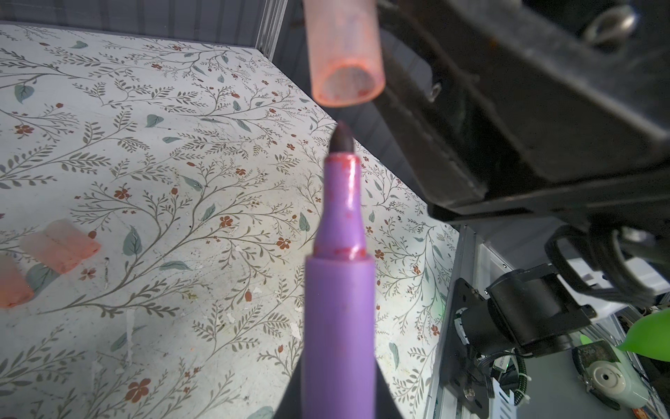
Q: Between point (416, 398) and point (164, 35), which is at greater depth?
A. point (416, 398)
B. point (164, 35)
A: B
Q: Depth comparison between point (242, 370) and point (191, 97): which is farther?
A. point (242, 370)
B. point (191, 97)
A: B
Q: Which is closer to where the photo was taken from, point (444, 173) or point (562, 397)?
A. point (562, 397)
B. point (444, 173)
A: B
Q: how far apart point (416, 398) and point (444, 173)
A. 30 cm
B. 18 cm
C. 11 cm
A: A
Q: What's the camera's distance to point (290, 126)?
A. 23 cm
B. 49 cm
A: B
